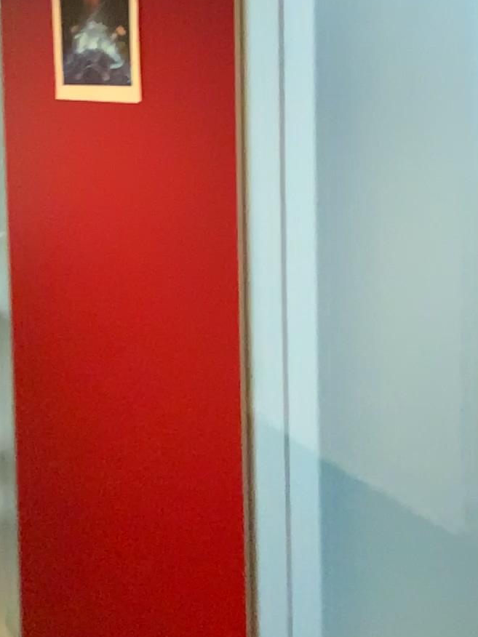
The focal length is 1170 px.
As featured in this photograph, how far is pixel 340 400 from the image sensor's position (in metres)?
1.43

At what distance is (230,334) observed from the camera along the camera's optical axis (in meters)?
1.51

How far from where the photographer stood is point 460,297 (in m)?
1.17

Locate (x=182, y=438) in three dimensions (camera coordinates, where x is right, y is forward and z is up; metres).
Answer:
(-0.08, 1.62, -0.16)

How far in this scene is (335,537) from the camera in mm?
1464

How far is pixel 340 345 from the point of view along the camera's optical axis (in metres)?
1.42

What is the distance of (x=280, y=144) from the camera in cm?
139

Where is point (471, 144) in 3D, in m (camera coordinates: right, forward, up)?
(0.22, 1.11, 0.17)

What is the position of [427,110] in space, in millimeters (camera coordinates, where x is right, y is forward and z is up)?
(196, 1214, 215)

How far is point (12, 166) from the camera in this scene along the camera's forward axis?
2.18 m

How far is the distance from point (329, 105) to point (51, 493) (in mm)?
1126

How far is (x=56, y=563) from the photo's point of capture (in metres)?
2.25

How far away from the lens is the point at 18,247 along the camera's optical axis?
2.21 meters
